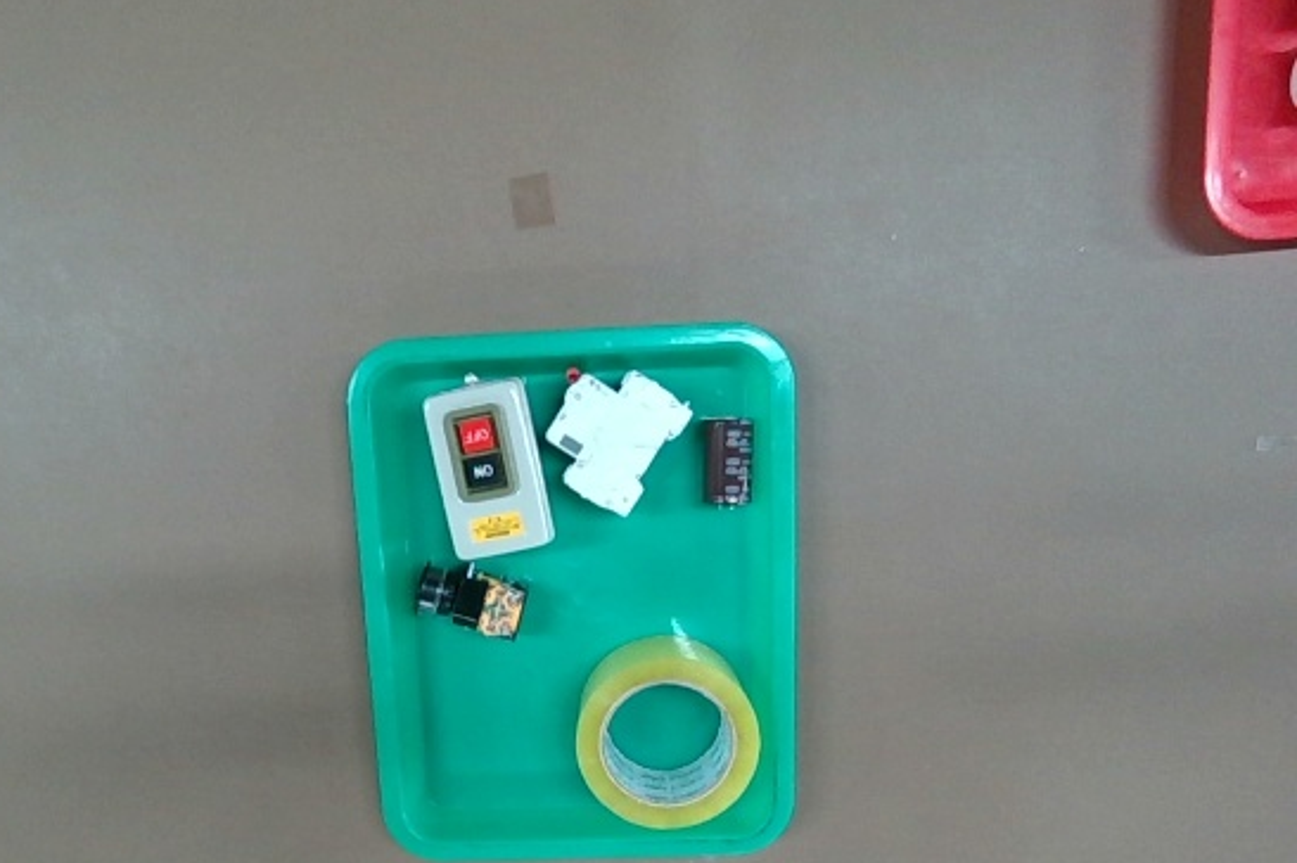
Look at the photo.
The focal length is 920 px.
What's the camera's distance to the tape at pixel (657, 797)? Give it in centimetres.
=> 57.1
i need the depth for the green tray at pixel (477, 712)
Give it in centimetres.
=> 60.9
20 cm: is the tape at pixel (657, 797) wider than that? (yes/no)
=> no
